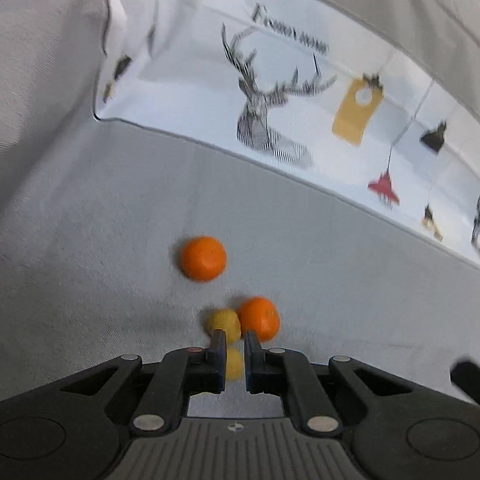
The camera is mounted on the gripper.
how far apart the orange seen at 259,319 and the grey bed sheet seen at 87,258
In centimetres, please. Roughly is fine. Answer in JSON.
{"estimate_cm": 15}
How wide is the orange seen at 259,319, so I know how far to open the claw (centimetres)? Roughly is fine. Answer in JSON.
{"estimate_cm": 3}
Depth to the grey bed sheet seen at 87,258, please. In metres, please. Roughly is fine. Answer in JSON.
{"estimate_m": 0.23}
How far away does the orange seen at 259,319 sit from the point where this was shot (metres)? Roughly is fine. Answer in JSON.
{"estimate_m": 0.24}
